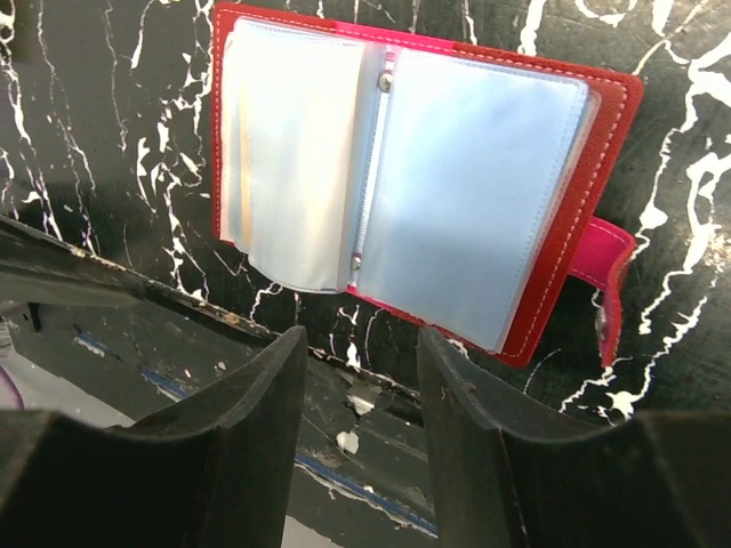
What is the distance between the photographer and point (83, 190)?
0.267m

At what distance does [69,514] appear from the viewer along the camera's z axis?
0.039 metres

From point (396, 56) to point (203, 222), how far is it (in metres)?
0.133

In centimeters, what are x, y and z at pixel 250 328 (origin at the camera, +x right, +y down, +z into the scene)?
(-6.4, 2.8, 25.0)

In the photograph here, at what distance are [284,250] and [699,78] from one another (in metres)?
0.154

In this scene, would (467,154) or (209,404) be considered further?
(467,154)

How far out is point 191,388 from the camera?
0.978 ft

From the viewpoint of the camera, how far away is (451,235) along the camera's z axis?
6.26 inches

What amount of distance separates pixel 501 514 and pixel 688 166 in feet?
0.393

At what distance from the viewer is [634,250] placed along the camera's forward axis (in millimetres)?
142

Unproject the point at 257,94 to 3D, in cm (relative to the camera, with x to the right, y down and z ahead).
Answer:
(-4.3, -7.3, 17.7)

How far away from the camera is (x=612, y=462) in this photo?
0.041 metres

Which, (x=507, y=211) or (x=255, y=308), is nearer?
(x=507, y=211)

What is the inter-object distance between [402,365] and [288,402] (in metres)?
0.092

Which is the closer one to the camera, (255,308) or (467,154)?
(467,154)

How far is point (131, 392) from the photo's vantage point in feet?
1.077

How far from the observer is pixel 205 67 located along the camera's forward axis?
0.195 meters

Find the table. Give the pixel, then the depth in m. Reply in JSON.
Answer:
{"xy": [91, 137], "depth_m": 0.246}
